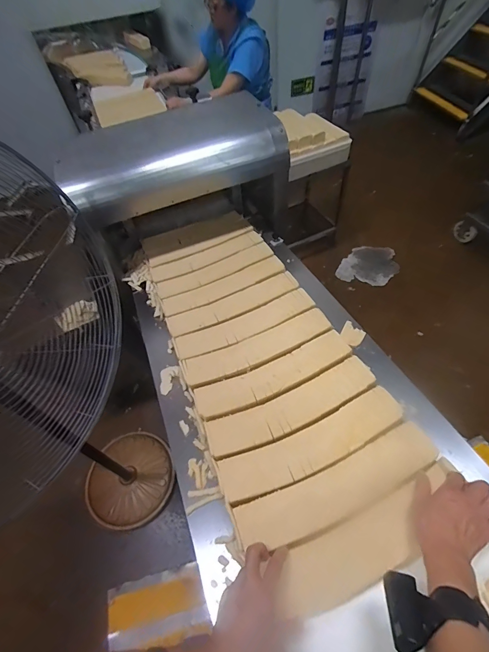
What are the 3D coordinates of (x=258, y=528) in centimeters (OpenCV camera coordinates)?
(2.3, 33.4, 53.8)

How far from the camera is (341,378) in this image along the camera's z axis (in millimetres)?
689

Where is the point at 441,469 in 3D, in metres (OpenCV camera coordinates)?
(0.338, 0.245, 0.558)

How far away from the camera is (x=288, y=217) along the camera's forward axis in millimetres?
2292

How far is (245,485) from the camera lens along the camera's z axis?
585 millimetres

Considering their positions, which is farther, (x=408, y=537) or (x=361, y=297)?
(x=361, y=297)

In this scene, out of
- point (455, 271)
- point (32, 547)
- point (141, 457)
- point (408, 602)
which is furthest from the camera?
point (455, 271)

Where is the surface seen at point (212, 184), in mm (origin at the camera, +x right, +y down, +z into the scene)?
(-102, -447, 1030)

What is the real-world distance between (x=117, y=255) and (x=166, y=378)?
2.071 feet

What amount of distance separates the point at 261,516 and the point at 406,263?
229.4 centimetres

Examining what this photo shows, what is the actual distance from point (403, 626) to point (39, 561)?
1.16 m

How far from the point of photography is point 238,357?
2.530 feet

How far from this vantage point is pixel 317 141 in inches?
69.01

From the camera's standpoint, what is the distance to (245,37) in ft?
6.00

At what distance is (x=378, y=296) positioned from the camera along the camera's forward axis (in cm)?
216.0

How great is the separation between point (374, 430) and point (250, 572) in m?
0.32

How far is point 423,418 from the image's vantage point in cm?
66.9

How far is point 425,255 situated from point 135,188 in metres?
2.26

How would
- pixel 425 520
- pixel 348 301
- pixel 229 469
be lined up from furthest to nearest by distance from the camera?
pixel 348 301 > pixel 229 469 > pixel 425 520

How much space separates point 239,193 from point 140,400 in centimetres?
132.0

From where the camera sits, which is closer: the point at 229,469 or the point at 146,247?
the point at 229,469

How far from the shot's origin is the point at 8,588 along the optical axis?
1.00m
